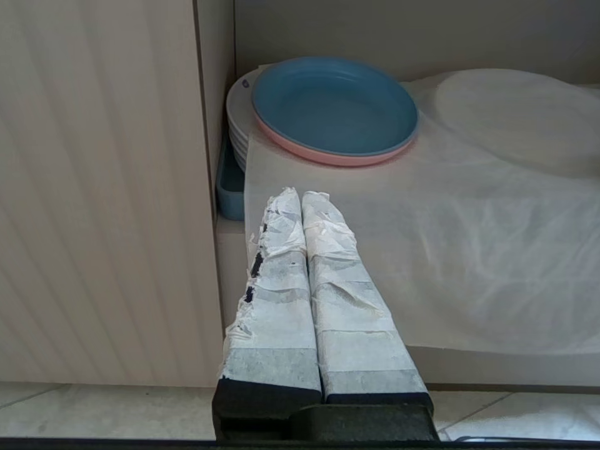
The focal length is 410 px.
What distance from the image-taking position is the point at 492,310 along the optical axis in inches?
20.96

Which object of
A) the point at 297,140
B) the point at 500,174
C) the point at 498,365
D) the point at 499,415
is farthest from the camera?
the point at 499,415

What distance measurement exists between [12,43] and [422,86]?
523mm

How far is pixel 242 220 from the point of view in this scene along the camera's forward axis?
1.469 ft

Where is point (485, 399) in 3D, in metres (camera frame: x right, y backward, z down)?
(0.348, -0.786, 0.329)

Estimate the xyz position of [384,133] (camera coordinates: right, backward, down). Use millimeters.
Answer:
(97, -479, -106)

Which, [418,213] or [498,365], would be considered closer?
[418,213]

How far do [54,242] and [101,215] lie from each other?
7.4 centimetres

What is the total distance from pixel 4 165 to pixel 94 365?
1.266 feet

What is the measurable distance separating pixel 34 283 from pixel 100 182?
0.201 meters

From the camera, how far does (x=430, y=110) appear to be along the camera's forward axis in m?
0.544

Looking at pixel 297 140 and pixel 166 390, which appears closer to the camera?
pixel 297 140

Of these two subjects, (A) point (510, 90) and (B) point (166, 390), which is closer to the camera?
(A) point (510, 90)

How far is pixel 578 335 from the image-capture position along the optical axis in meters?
0.570

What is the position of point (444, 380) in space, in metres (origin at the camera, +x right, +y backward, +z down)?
(0.255, -0.736, 0.275)

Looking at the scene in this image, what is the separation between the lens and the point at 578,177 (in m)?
0.472

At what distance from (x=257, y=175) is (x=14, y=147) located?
8.80 inches

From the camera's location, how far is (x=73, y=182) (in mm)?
358

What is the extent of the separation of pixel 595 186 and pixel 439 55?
336mm

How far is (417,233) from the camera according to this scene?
457 millimetres

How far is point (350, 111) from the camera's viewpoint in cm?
51.2

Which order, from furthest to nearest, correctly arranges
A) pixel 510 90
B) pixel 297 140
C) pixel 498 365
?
pixel 498 365
pixel 510 90
pixel 297 140

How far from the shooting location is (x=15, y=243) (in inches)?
16.21
